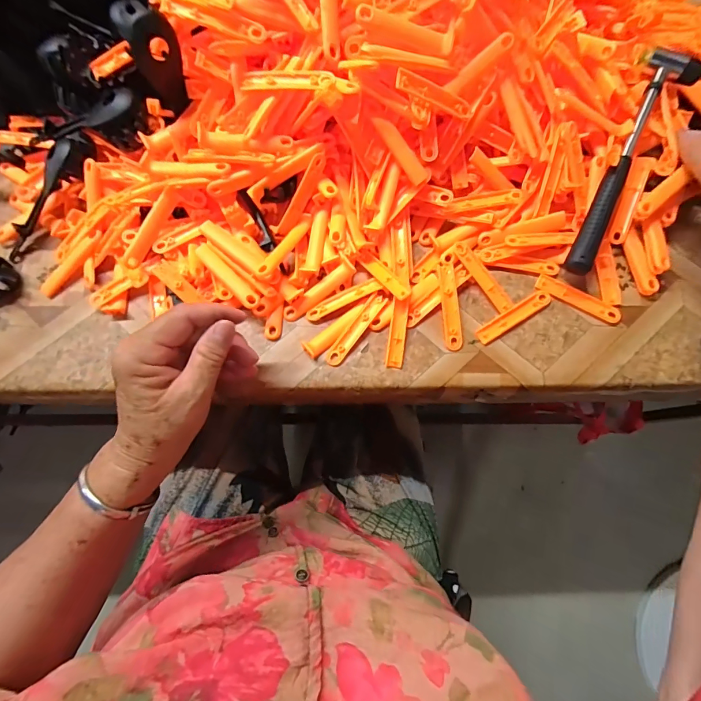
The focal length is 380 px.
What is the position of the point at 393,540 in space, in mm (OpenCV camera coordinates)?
(49, 214, 417)

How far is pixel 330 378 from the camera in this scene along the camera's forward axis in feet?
1.077

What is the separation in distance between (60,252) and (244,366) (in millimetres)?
221

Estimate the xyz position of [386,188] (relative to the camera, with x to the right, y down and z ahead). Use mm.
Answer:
(32, -140, 335)

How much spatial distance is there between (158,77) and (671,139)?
43.4cm

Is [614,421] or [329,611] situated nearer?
[329,611]

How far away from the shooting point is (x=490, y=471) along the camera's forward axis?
3.536ft

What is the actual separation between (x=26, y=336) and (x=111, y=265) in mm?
97

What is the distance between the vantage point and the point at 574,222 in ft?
1.151

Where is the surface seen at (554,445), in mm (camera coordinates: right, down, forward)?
(556, 260, 1020)

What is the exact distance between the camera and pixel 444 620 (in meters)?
0.232

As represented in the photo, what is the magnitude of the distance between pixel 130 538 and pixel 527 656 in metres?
1.069

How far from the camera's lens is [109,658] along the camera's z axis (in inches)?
8.25

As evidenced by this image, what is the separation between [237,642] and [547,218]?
1.337ft

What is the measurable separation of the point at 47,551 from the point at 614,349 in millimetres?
466

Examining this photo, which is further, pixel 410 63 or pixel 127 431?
pixel 410 63

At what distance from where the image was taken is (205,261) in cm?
33.1

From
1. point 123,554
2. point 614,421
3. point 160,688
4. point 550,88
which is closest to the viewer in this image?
point 160,688

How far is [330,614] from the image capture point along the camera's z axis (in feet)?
0.781

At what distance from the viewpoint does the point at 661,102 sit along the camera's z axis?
34.2 centimetres

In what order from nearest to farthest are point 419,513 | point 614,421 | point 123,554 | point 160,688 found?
1. point 160,688
2. point 123,554
3. point 419,513
4. point 614,421

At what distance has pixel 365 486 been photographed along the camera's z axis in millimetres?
442

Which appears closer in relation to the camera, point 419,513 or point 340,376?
point 340,376
